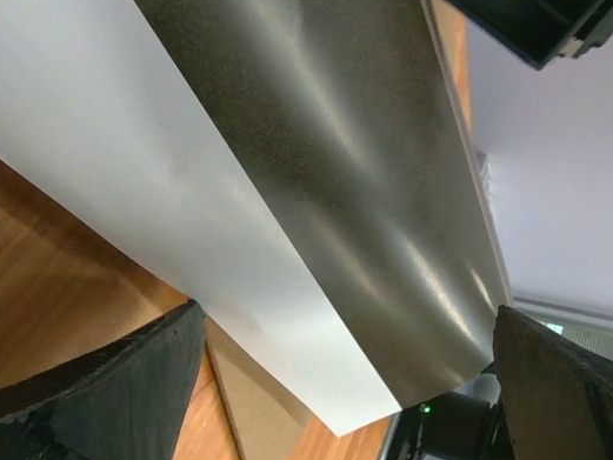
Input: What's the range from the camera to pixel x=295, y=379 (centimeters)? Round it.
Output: That's 19 centimeters.
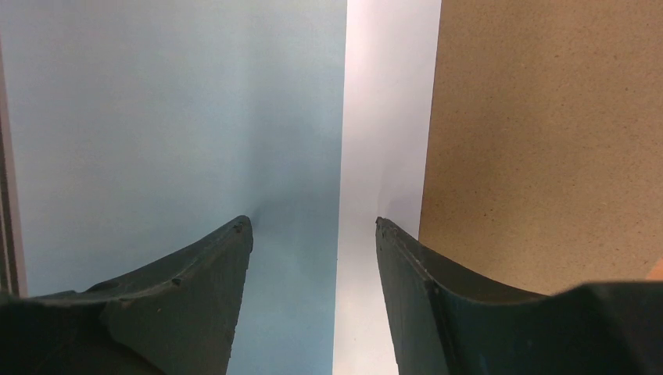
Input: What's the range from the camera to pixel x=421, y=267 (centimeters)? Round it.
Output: That's 9 centimeters.
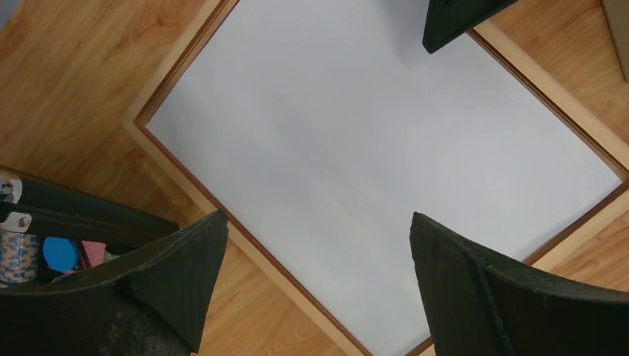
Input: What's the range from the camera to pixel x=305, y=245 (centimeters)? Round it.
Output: That's 37 centimeters.
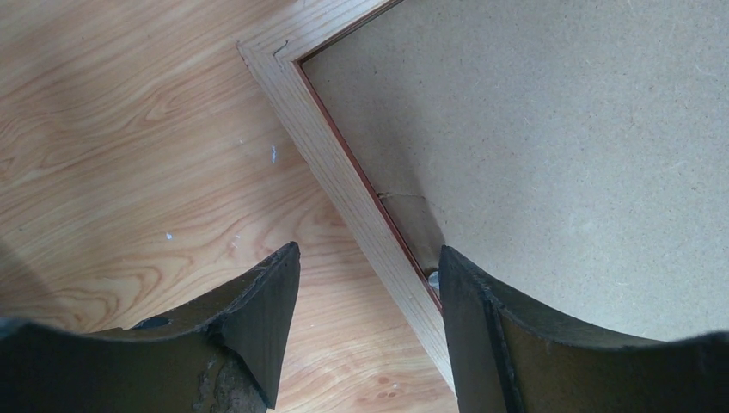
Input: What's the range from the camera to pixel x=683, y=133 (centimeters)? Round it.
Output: That's 14 centimeters.
